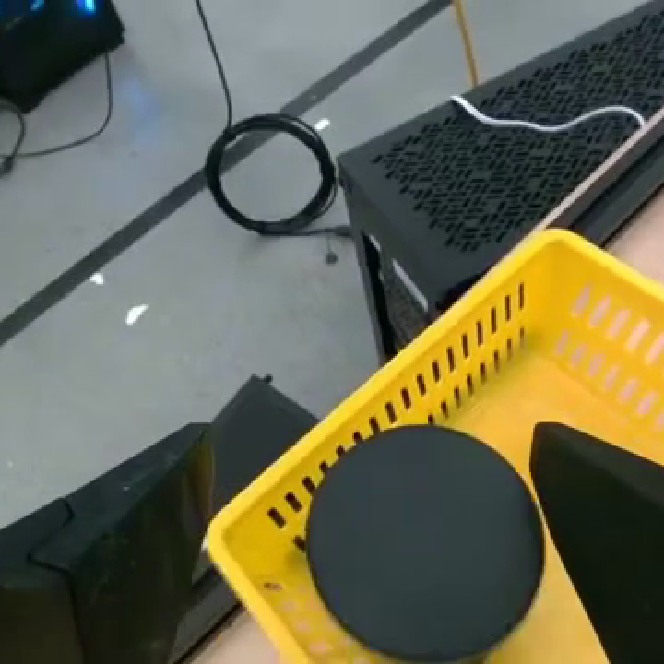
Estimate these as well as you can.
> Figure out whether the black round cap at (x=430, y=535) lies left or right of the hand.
Right
